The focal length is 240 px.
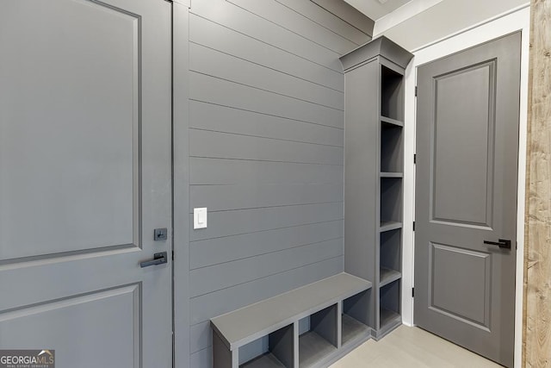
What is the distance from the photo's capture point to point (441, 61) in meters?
2.17

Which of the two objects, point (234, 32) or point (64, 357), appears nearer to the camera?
point (64, 357)

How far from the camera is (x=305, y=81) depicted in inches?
81.7

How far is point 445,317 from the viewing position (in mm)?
2156

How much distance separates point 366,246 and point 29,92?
242cm

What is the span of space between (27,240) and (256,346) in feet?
5.02

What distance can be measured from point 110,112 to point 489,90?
8.61 ft

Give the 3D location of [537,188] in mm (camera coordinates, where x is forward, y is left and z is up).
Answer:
(1275, -1368, -22)

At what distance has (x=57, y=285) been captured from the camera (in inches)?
44.9

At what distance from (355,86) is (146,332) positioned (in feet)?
8.07

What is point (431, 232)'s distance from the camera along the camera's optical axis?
225 centimetres

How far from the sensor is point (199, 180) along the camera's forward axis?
154 centimetres

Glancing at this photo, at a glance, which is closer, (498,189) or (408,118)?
(498,189)

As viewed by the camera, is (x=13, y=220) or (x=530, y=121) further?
(x=530, y=121)

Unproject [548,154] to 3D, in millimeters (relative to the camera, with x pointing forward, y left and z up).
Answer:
(1232, -1379, 148)

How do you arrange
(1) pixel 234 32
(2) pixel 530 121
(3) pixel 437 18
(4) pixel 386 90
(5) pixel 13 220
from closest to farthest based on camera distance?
(5) pixel 13 220 < (2) pixel 530 121 < (1) pixel 234 32 < (3) pixel 437 18 < (4) pixel 386 90

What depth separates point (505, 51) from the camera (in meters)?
1.82

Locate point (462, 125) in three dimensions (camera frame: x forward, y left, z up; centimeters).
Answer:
(204, -157, 49)

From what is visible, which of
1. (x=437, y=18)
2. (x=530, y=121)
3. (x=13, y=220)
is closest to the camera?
(x=13, y=220)

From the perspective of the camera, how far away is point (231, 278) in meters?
1.68

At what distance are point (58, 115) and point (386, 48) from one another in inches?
93.2

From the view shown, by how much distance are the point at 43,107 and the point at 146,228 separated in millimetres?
729

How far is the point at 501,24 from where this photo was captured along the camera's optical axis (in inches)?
72.7
